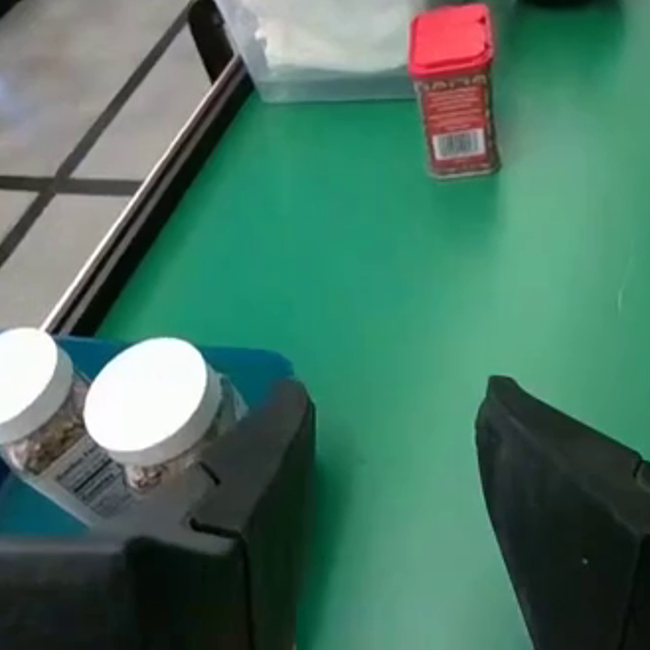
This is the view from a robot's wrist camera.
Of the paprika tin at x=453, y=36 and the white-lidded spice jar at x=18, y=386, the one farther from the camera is the paprika tin.
